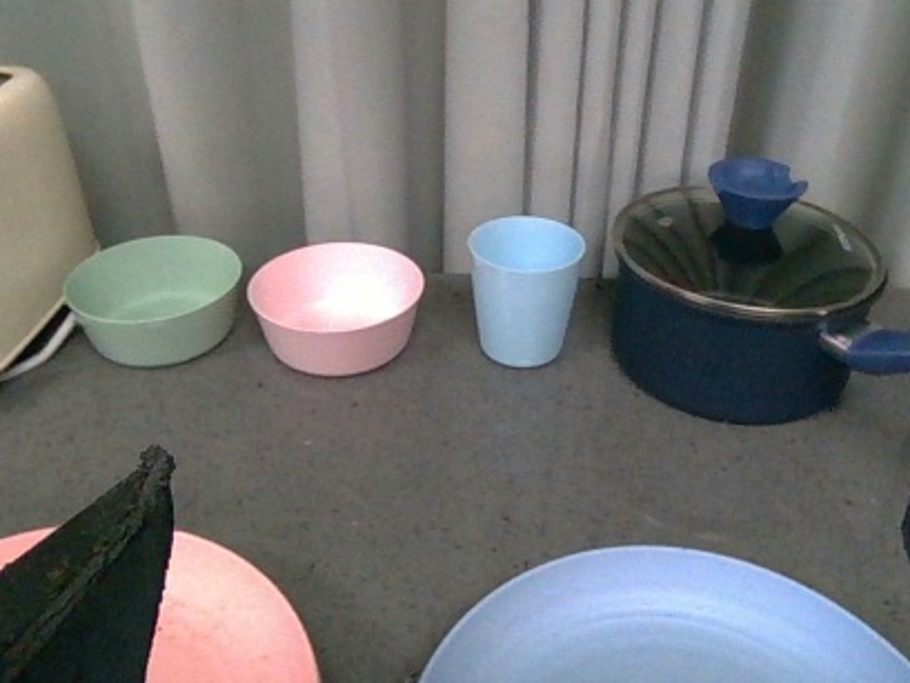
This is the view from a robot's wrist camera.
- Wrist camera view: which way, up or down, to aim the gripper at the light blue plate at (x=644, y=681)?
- Shift down, then it points at the light blue plate at (x=644, y=681).
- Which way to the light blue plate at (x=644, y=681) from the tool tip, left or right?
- From what I can see, right.
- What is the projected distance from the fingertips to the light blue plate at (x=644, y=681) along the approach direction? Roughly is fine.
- Something like 17 centimeters.
